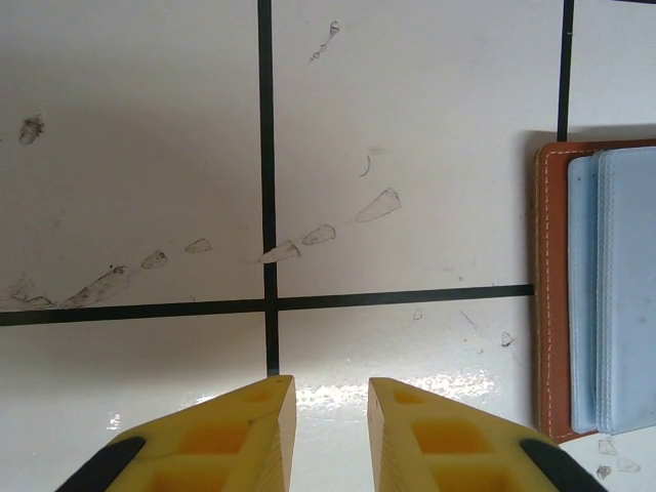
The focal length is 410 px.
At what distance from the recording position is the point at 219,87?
0.378ft

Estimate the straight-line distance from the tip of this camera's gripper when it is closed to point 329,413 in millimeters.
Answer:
43

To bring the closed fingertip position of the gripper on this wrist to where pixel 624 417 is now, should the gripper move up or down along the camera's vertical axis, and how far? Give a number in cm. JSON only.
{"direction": "down", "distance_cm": 2.4}

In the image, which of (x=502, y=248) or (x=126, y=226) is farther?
(x=502, y=248)

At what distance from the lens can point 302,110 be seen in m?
0.120

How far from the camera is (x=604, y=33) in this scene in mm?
136

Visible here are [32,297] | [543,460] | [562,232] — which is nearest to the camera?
[543,460]

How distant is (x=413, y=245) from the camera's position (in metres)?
0.131

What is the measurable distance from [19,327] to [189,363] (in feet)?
0.154

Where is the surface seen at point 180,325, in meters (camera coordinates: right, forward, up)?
(-0.043, 0.120, -0.023)

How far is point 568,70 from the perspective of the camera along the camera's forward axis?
0.443 ft

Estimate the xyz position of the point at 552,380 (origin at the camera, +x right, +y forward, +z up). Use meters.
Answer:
(0.077, 0.137, -0.045)

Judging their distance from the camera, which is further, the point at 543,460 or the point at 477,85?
the point at 477,85

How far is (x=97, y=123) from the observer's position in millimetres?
110

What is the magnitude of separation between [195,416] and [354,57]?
105 millimetres

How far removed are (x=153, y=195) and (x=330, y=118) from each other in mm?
56

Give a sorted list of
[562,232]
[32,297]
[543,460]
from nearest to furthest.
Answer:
1. [543,460]
2. [32,297]
3. [562,232]

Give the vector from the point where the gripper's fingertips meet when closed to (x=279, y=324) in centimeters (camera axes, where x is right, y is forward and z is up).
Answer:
(-1.6, 3.2, 1.1)

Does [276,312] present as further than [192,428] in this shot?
Yes

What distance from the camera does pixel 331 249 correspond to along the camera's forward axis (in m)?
0.126

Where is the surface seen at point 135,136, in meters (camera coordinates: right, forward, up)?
(-0.053, 0.113, 0.031)

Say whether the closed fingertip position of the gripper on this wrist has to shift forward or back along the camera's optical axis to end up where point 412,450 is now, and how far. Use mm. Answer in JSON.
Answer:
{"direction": "back", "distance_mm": 34}

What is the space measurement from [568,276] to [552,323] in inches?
0.65

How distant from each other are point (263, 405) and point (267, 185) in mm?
67

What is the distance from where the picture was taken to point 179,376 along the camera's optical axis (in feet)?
0.400

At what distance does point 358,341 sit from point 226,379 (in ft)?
0.141

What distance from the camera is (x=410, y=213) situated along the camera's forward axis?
0.426 feet
